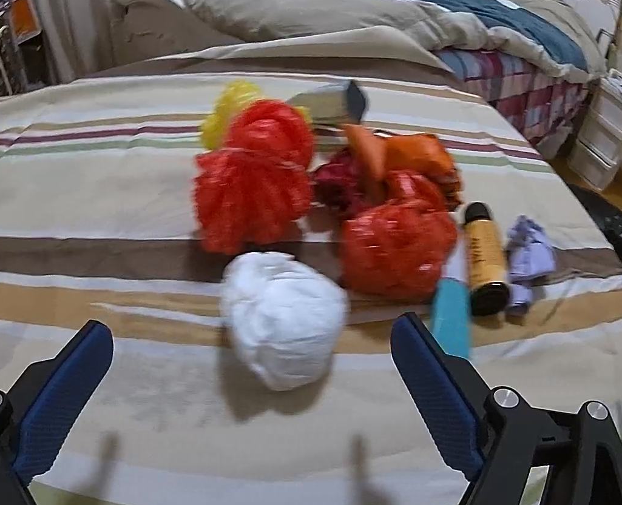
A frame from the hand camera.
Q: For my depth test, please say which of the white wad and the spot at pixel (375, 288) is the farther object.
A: the spot at pixel (375, 288)
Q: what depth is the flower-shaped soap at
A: I don't see the flower-shaped soap anywhere in the frame.
